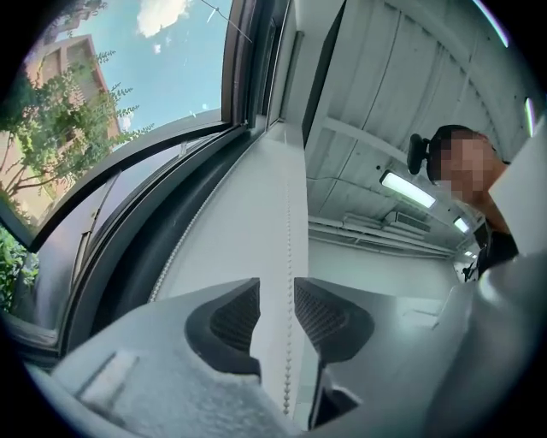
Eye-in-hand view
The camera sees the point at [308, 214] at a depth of 7 ft.
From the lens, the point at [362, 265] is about 6 ft away.
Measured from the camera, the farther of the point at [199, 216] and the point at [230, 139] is the point at [230, 139].
